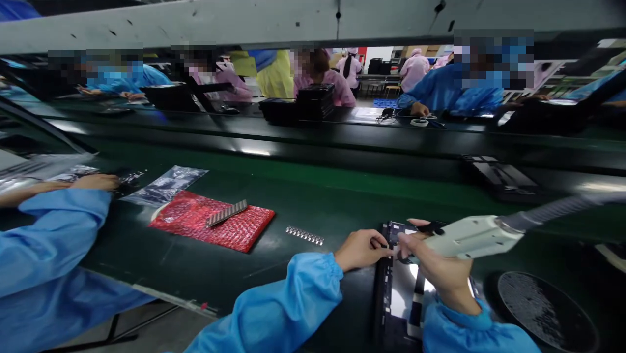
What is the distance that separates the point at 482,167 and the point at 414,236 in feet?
1.76

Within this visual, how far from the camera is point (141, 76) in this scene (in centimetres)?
148.5

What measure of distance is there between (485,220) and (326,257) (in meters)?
0.23

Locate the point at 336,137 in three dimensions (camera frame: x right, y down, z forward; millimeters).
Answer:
(169, -356, 1032)

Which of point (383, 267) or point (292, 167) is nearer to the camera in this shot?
point (383, 267)

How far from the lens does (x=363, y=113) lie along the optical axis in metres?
0.99

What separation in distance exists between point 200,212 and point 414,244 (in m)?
0.51

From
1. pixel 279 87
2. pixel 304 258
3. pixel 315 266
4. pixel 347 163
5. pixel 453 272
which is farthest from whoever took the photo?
pixel 279 87

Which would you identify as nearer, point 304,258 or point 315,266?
point 315,266

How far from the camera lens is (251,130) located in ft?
3.28

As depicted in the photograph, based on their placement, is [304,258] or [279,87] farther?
[279,87]

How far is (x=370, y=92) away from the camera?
3456 millimetres

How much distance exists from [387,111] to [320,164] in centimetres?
74.8

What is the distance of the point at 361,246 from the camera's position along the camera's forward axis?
10.55 inches

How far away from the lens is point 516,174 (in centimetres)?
41.9

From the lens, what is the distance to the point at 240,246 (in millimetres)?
355

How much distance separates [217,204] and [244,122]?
2.840 feet

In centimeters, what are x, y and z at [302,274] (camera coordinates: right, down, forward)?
(-1.4, 19.3, 23.5)

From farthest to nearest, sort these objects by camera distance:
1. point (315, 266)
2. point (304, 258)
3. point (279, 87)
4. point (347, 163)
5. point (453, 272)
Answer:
point (279, 87) > point (347, 163) > point (304, 258) > point (315, 266) > point (453, 272)

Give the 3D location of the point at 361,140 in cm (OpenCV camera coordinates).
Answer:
(34.3, -33.5, 102.2)

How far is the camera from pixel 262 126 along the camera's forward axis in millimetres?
1031

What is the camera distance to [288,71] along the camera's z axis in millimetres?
1494

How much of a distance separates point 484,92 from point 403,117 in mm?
498
